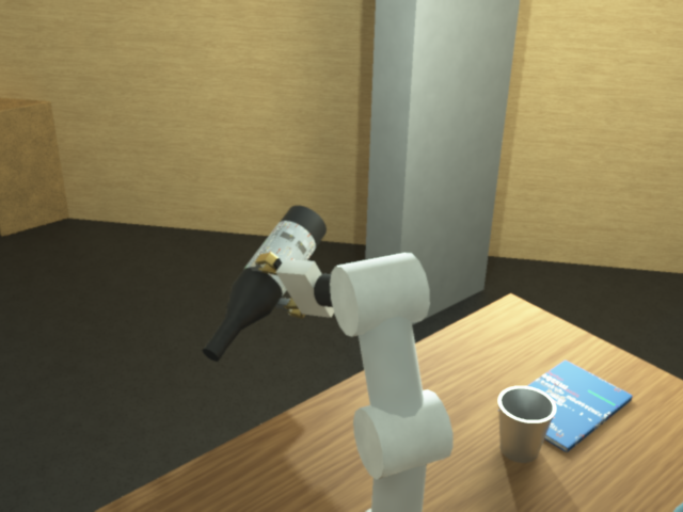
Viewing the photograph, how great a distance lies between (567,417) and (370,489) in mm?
325

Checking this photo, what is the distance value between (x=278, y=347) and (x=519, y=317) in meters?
1.617

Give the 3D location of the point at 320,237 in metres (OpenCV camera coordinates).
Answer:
(-0.035, -0.032, 1.326)

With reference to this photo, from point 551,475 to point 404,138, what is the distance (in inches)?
67.62

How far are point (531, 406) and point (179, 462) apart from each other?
1534mm

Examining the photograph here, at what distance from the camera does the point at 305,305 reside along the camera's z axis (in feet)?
4.002

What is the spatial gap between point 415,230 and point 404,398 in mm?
2043

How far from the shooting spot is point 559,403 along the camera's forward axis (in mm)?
1176

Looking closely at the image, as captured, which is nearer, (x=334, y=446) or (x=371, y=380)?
(x=371, y=380)

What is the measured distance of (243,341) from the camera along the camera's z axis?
2.931 meters

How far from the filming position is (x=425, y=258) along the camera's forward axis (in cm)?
293.9

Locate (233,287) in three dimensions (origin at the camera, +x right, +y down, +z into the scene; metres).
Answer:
(-0.171, 0.050, 1.233)

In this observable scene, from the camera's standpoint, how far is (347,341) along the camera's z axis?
115.93 inches

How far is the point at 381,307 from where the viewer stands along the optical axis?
2.628ft

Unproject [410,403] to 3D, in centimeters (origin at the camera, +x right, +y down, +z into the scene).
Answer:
(7.2, 15.5, 81.9)

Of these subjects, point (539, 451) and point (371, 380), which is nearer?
point (371, 380)

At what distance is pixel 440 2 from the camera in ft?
8.126

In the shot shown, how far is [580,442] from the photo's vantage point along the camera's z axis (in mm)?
1116

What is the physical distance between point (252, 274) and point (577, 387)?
538 millimetres

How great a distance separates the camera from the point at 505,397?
1.087 m
